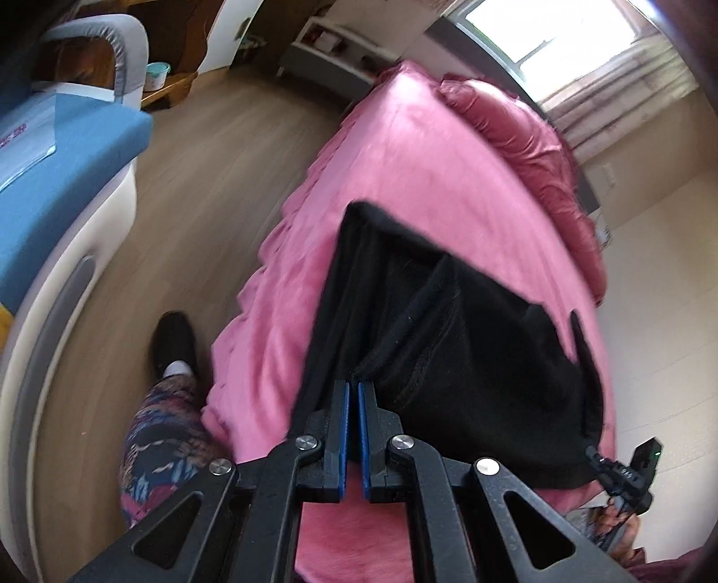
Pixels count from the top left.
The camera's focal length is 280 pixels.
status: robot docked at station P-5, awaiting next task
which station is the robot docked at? P-5
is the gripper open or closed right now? nearly closed, small gap
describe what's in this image A wrist-camera view of a gripper over a black garment lying on a pink-covered bed, with a person's leg, a wooden floor and a bright window also in view.
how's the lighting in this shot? daylight, window overexposed
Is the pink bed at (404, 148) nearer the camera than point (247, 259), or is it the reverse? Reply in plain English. Between point (247, 259) and the pink bed at (404, 148), the nearer to the camera turns out to be the pink bed at (404, 148).
